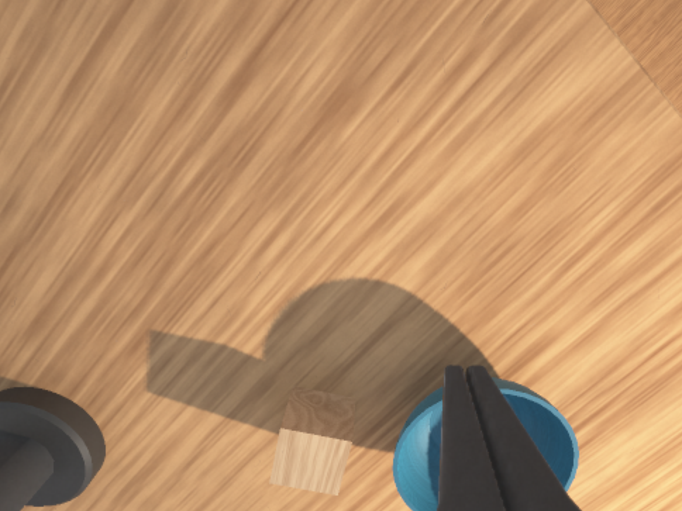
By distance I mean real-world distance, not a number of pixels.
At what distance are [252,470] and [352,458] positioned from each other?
2.95 inches

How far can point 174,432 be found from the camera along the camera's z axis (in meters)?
0.34

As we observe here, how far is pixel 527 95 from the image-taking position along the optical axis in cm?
24.8

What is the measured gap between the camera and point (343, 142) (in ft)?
0.86

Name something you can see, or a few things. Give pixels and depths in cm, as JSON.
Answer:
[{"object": "cube", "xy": [314, 441], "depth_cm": 27.7}]

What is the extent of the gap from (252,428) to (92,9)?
0.27 metres

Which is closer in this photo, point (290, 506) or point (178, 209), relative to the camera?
point (178, 209)

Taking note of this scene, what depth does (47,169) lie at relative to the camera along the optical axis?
282 millimetres

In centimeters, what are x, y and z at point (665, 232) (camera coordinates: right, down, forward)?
(19.3, -1.4, 26.4)

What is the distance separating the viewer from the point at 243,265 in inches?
11.48

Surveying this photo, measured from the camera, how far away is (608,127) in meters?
0.25

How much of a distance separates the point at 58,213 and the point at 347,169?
171 mm

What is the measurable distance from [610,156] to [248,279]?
22.3cm

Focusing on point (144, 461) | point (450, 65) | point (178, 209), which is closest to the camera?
point (450, 65)

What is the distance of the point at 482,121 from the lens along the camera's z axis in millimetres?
254

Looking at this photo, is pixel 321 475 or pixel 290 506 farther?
pixel 290 506

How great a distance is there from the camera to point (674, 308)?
10.95 inches

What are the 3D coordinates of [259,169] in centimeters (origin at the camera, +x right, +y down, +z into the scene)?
(-4.5, -4.8, 27.2)
